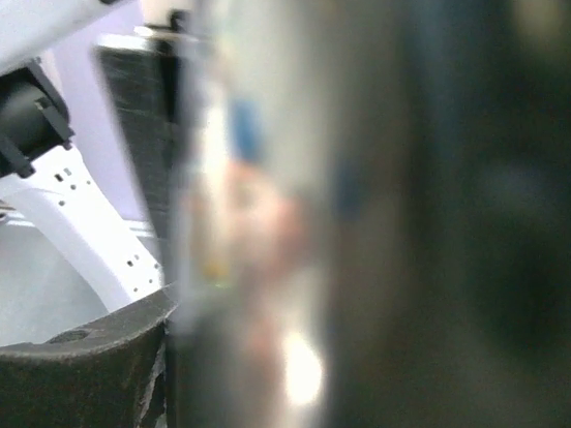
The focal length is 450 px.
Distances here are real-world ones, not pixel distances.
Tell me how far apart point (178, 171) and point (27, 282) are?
2.134 feet

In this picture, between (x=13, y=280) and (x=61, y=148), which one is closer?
(x=61, y=148)

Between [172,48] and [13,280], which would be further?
[13,280]

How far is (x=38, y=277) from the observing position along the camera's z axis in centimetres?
73.8

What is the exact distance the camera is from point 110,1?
277 mm

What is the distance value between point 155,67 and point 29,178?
290 mm

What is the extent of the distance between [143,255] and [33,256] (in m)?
0.385

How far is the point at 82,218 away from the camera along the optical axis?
43.9 centimetres

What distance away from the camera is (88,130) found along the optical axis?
29.85 inches

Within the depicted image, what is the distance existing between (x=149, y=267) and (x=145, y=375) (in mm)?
438

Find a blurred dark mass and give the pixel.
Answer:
[517,201]

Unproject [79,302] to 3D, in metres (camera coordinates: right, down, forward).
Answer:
(-0.297, 0.128, 0.699)

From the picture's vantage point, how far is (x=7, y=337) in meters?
0.655

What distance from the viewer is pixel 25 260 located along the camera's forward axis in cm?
76.6

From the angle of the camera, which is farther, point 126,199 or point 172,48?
point 126,199

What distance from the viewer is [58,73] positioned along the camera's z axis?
2.315 ft

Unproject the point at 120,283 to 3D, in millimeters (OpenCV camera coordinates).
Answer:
(-159, 68, 466)

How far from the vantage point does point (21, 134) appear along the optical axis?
1.313 ft
